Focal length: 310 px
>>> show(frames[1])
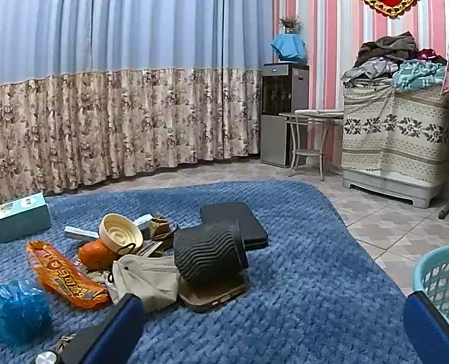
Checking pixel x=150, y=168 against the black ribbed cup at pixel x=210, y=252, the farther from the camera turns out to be pixel x=150, y=168.
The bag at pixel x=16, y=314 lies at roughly 9.4in from the camera.
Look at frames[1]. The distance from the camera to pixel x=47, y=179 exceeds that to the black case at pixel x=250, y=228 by 70.6in.
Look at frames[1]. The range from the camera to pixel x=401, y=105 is 71.1in.
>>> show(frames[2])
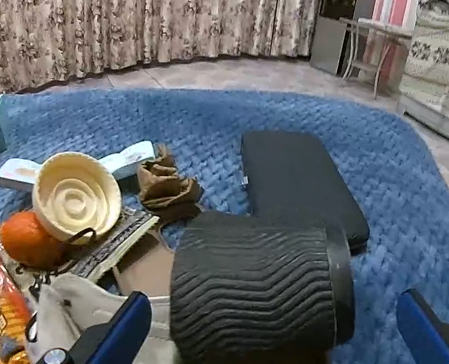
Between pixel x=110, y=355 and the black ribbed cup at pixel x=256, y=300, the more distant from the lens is the black ribbed cup at pixel x=256, y=300.
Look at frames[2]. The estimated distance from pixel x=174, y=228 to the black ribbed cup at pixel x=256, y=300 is 4.3in.
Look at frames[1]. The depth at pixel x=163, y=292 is 12.0in.
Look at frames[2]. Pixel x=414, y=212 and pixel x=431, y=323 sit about 7.3in from each other.
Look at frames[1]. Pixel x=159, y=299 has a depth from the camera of 11.7in.
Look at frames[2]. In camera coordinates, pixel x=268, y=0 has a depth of 93.5in.
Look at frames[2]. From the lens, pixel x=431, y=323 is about 2.8in away.
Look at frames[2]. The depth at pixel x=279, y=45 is 104.8in.
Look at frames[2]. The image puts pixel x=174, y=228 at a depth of 8.5in.
